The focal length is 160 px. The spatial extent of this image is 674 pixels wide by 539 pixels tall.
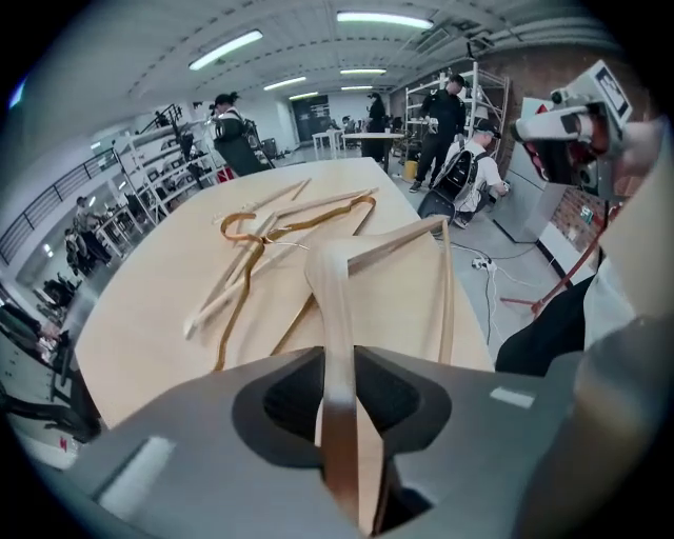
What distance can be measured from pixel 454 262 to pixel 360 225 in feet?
4.152

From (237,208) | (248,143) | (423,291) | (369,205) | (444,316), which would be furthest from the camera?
(248,143)

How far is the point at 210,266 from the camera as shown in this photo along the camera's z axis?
0.222 m

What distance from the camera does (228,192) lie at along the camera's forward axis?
53.3 centimetres

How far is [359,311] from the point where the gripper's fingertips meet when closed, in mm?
53

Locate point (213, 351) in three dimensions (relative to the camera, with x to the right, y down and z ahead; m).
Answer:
(-0.125, 0.085, 0.128)

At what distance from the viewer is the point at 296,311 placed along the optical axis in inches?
6.17

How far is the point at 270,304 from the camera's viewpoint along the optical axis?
0.164m

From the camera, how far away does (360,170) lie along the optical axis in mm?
497

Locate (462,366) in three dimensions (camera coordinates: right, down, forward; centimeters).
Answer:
(11.6, 9.1, 10.8)

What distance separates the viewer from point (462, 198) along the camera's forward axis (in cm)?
119.6

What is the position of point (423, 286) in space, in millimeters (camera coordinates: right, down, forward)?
(102, 22, 171)

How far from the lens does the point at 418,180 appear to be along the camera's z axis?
2032 millimetres

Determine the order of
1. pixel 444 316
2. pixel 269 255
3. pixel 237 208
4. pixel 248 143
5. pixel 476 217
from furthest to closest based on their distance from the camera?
pixel 476 217 → pixel 248 143 → pixel 237 208 → pixel 269 255 → pixel 444 316

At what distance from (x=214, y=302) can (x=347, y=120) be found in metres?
6.208

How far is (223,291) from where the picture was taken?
17.4 centimetres

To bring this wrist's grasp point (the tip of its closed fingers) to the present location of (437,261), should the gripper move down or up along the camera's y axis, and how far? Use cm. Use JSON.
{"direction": "up", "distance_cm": 6.2}

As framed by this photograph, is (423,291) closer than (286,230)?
Yes

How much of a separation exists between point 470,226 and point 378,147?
2138 mm

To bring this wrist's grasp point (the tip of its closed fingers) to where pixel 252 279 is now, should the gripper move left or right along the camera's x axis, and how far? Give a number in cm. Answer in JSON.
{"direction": "left", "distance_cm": 11.4}

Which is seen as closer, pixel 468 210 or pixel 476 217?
pixel 468 210

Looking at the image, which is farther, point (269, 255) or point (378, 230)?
point (378, 230)

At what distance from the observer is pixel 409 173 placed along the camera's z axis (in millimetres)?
2416

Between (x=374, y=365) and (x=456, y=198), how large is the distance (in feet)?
5.764

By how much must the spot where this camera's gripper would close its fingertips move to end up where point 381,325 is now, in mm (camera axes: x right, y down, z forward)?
(37, 3, 36)

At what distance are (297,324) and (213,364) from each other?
9.6 centimetres

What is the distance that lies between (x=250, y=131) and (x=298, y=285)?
1451mm
